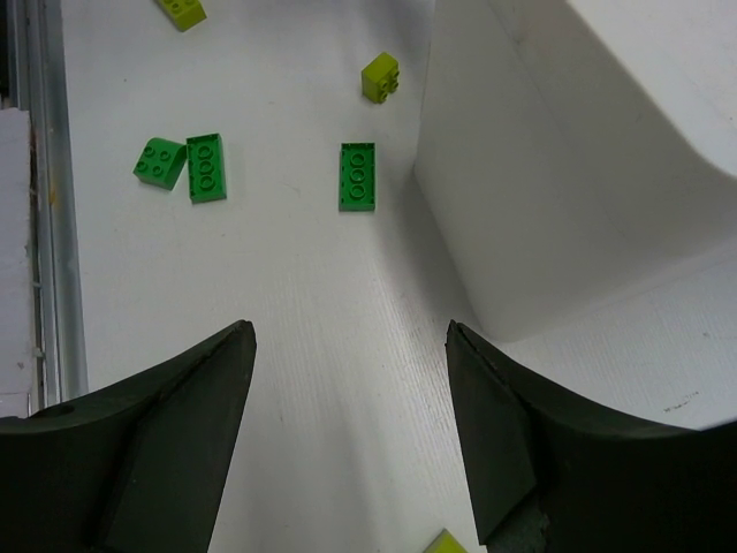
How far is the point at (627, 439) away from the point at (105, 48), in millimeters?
586 mm
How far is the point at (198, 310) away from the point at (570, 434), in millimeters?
375 mm
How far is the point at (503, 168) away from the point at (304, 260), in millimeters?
212 mm
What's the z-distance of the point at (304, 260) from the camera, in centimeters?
40.3 cm
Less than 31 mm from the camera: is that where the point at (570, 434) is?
no
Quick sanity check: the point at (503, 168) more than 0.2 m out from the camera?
yes
